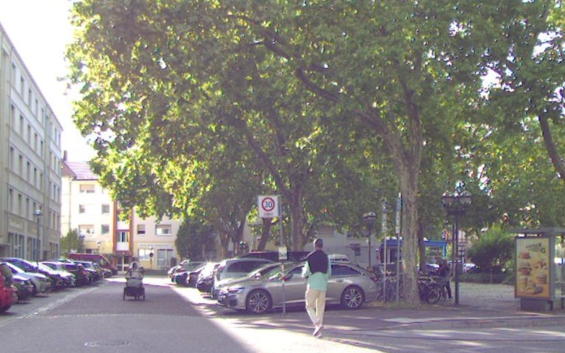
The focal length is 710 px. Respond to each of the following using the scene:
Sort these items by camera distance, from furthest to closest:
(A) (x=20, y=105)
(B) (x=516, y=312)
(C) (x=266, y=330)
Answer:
1. (A) (x=20, y=105)
2. (B) (x=516, y=312)
3. (C) (x=266, y=330)

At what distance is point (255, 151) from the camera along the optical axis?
42.5 meters

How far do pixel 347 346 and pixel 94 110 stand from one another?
30.0m

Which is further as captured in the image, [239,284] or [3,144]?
[3,144]

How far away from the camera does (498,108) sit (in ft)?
65.8

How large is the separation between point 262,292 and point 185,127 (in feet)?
69.2

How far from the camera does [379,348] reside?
1103 centimetres

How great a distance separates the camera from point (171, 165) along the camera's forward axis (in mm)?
42985

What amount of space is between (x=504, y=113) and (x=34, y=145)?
5310 centimetres

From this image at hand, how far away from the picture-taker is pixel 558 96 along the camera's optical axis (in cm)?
2201

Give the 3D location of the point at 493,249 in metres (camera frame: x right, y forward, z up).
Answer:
(15.07, 51.08, -5.04)

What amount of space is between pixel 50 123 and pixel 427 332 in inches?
2689

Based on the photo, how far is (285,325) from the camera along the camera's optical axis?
14.3 meters

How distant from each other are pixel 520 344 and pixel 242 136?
28.9m

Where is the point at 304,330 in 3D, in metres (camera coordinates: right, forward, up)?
(0.41, 13.60, -2.86)

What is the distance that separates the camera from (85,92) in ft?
113

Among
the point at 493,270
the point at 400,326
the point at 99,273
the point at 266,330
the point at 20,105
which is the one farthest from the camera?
the point at 20,105

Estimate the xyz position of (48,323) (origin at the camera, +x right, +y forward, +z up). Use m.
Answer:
(-4.95, 14.67, -2.98)

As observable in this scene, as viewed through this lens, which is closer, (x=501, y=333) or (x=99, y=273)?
(x=501, y=333)

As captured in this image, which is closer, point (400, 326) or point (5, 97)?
point (400, 326)

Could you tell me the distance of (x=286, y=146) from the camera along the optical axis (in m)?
39.3

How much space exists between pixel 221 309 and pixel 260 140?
27.3 m

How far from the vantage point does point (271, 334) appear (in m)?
12.3
